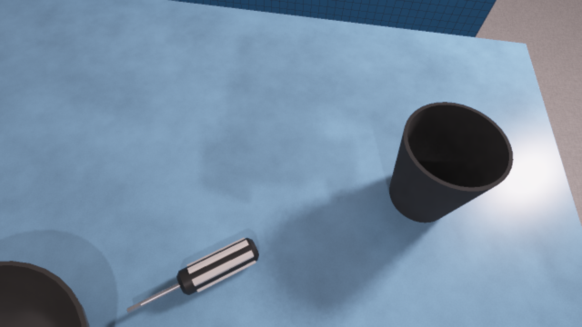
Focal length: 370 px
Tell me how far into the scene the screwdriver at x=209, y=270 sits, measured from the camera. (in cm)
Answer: About 28.0 centimetres.
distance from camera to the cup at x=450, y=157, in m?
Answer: About 0.328 metres.
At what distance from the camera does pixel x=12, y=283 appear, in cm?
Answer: About 26.3 centimetres.
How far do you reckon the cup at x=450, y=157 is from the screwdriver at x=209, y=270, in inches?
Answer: About 9.0 inches.
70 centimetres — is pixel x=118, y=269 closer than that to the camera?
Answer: Yep.
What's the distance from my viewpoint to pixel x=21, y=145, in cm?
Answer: About 35.6 centimetres.
